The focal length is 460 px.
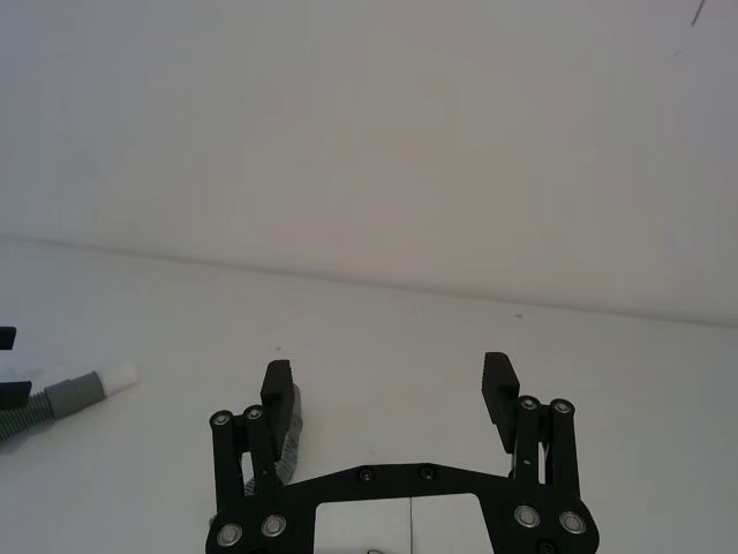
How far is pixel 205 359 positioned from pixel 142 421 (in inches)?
3.26

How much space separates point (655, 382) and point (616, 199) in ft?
0.674

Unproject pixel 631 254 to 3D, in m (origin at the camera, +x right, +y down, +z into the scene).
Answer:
(0.312, -0.027, 0.540)

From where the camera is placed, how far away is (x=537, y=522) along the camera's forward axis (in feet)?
0.334

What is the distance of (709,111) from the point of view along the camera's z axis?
0.454 m

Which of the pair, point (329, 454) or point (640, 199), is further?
point (640, 199)

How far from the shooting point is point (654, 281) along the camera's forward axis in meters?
0.550

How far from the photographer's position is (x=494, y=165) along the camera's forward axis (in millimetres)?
515

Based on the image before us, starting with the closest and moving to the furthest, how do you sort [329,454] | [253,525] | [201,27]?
[253,525]
[329,454]
[201,27]

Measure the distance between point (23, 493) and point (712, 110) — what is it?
26.84 inches

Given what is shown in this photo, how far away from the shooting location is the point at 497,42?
0.454m

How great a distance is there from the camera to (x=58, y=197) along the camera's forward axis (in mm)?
647

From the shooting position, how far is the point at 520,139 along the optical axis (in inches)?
19.52

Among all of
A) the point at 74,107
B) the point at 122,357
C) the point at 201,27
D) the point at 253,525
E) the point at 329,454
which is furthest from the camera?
the point at 74,107

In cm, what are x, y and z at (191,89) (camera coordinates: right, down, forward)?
(-21.4, -22.4, 53.8)

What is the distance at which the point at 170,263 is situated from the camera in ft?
1.949

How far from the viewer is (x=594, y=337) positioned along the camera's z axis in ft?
1.605

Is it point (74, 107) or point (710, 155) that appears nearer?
point (710, 155)

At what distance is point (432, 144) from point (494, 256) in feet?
0.526

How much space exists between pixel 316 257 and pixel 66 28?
15.68 inches

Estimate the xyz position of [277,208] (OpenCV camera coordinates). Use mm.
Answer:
(-124, -91, 598)

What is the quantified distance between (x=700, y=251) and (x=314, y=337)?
17.99 inches

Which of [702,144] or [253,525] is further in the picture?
[702,144]
